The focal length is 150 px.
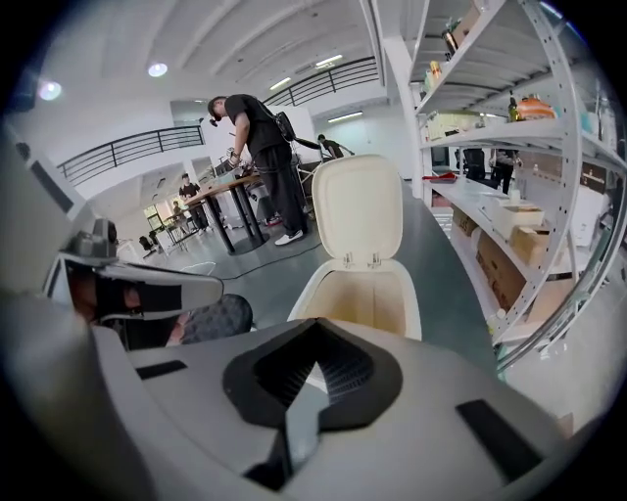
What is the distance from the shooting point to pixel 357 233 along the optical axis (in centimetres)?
33.1

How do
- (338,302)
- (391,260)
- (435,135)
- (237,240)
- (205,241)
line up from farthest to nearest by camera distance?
(205,241) → (237,240) → (435,135) → (338,302) → (391,260)

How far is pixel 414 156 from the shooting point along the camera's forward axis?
153.2cm

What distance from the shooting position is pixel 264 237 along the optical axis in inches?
72.91

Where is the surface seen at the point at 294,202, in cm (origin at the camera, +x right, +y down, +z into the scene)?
(-20.3, -42.4, 135.6)

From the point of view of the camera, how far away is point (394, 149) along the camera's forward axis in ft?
12.412

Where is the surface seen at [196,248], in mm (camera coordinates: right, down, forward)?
(-2254, 21, 2357)

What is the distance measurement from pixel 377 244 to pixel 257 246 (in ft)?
5.072

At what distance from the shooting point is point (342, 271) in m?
0.363

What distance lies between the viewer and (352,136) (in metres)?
4.087

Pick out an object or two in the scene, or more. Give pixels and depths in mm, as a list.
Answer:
- bin (338, 295): 376 mm

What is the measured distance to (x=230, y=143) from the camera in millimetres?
3303

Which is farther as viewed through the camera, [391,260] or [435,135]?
[435,135]

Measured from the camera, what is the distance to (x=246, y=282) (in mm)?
1065

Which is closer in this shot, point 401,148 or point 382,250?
point 382,250

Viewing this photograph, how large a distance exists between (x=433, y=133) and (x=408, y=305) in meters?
1.508

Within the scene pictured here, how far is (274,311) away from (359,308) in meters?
0.548

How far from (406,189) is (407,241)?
1928 millimetres
